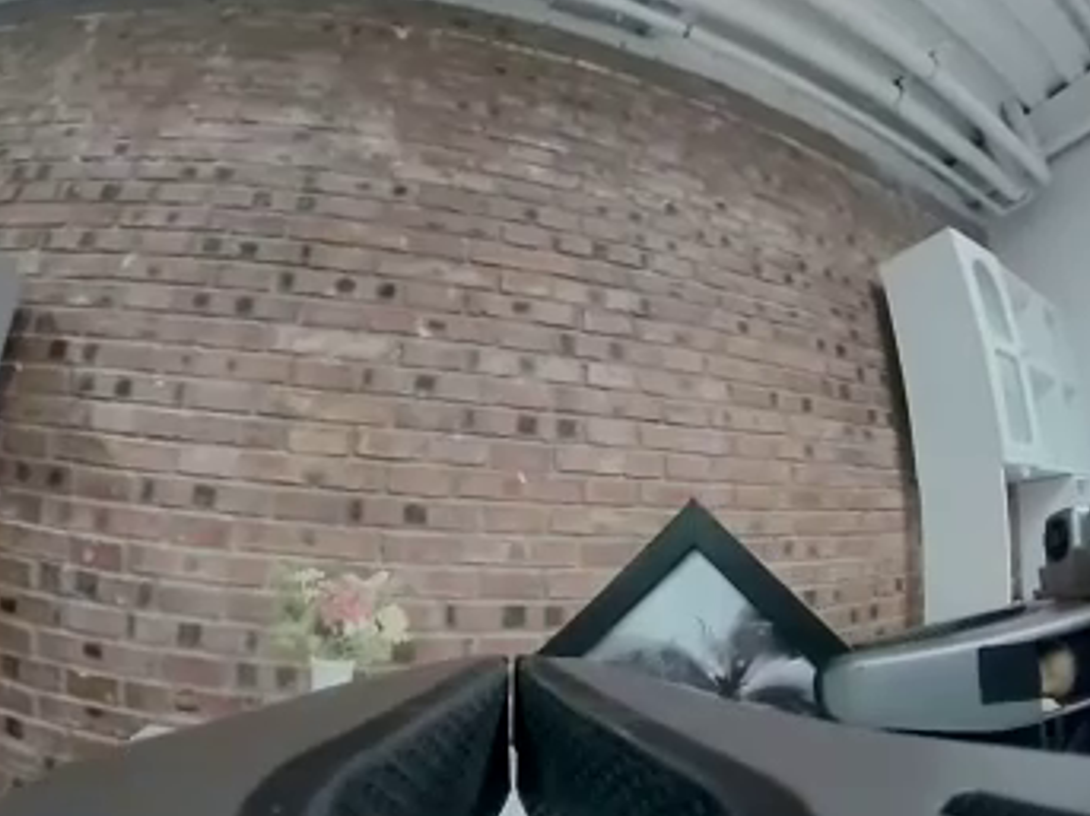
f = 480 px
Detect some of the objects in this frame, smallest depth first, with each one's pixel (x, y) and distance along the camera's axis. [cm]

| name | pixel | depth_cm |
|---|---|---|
| black framed picture | [694, 608] | 18.3 |
| pink flower bouquet | [344, 617] | 54.9 |

